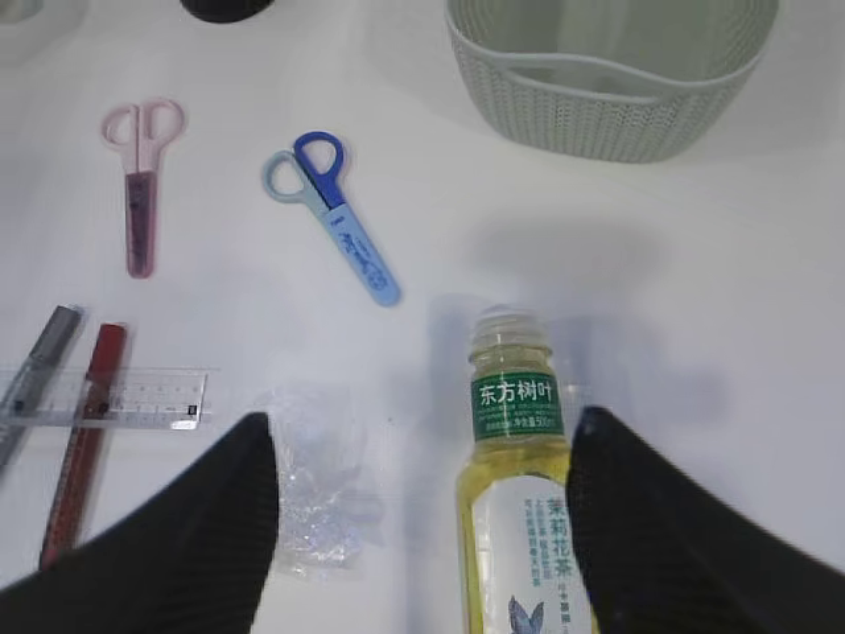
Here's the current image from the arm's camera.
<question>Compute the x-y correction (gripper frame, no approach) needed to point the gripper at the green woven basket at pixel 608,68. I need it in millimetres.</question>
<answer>83 mm right and 45 mm up</answer>
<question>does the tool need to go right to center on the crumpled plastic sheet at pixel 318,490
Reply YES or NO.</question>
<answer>NO</answer>
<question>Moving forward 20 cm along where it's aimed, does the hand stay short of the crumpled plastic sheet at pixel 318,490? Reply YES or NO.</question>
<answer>NO</answer>
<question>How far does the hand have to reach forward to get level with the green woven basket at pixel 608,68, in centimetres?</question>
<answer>18.7 cm</answer>
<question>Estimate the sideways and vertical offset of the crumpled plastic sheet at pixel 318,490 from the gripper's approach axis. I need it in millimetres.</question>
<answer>49 mm left and 158 mm down</answer>
